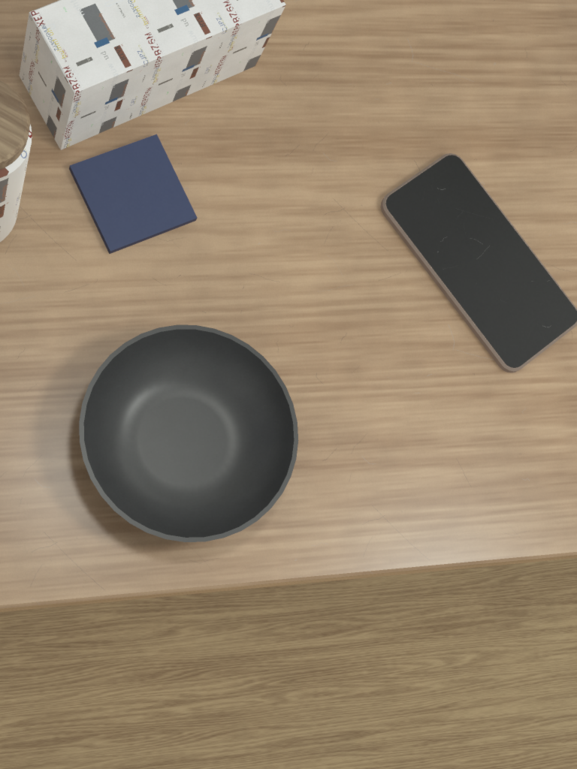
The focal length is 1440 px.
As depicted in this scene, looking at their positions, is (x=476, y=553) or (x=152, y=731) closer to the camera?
(x=476, y=553)

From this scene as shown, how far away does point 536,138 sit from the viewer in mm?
1096

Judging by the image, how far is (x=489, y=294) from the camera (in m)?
1.045

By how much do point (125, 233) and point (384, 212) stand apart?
19.0cm

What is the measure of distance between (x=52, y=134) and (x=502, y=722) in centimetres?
96.1

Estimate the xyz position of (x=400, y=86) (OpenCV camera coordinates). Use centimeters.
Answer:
(8.3, -22.3, 107.8)

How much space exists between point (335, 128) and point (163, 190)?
14.2 cm

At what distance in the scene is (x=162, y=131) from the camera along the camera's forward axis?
3.353ft

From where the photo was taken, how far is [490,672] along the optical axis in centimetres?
167.0

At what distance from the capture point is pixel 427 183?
105.4 centimetres

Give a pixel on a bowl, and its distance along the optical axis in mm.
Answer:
[188,433], 970 mm

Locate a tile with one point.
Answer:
(132,193)

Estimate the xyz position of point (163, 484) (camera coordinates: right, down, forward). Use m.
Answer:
(-0.083, 0.067, 0.957)

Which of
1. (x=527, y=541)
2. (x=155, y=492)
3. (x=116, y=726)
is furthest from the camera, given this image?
(x=116, y=726)

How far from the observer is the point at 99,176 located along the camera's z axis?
99.5cm

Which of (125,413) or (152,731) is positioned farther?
(152,731)

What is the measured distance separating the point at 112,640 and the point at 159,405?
66.8 centimetres

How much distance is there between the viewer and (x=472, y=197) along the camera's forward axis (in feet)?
3.480

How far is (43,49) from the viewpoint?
3.043ft
